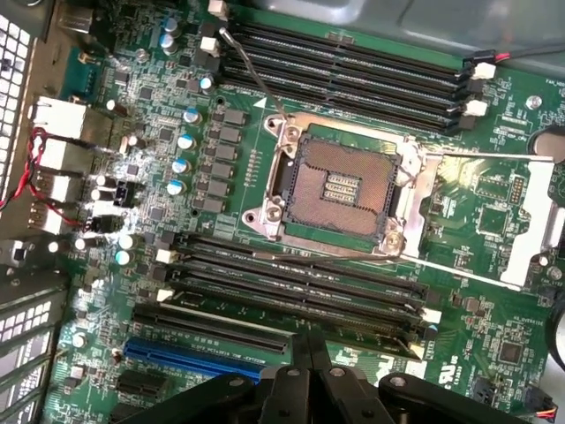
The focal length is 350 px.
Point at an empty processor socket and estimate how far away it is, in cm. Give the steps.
Location: (339, 189)
Opposite edges: (293, 177), (390, 198)
Span in pixels = √((390 − 293)² + (198 − 177)²) = 99 px
Physical span ≈ 5.8 cm
Depth = focal length × physical span ÷ span in pixels = 350 × 5.8 ÷ 99 = 20.5 cm
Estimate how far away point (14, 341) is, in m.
0.168
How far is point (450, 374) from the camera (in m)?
0.205
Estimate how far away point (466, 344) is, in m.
0.205
